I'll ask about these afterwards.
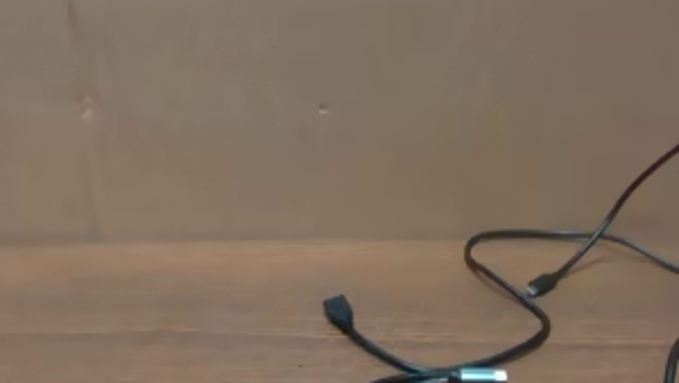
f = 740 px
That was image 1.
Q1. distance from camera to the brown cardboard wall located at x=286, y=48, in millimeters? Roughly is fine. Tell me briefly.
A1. 582 millimetres.

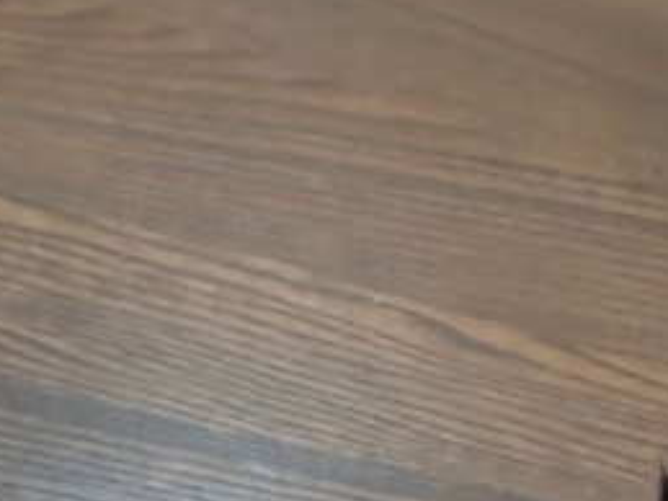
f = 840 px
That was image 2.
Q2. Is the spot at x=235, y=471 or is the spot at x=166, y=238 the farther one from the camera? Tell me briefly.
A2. The spot at x=166, y=238 is further away.

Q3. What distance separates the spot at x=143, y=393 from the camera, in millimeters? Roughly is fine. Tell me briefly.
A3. Its depth is about 269 millimetres.

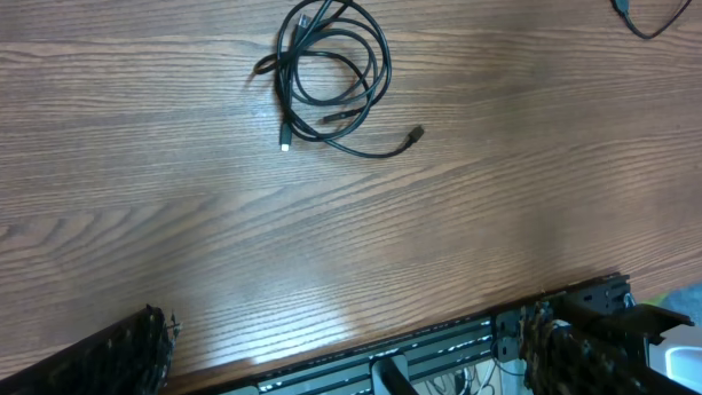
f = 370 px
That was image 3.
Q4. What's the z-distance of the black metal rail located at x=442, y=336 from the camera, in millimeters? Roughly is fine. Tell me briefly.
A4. Roughly 464 millimetres.

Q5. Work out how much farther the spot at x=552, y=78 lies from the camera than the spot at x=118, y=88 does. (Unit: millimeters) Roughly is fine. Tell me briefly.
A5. By about 152 millimetres.

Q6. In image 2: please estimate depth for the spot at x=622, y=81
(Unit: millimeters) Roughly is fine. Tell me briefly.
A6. About 520 millimetres.

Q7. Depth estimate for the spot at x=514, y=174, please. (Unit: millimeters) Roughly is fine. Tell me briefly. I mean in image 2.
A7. 419 millimetres.

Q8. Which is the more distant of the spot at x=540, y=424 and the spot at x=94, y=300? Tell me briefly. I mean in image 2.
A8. The spot at x=540, y=424 sits farther back.

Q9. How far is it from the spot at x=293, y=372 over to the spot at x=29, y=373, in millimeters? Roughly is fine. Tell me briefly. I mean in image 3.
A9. Best guess: 387 millimetres.

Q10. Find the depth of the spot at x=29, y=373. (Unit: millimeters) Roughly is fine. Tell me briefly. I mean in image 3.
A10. Around 62 millimetres.

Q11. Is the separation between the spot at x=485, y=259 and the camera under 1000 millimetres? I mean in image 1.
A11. yes

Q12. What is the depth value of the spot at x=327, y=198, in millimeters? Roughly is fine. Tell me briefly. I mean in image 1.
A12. The camera is 622 millimetres from the spot at x=327, y=198.

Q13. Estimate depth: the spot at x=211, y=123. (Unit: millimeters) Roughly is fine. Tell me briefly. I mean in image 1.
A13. About 598 millimetres.

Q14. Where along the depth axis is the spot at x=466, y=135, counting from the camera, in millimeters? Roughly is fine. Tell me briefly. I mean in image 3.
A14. 475 millimetres from the camera.

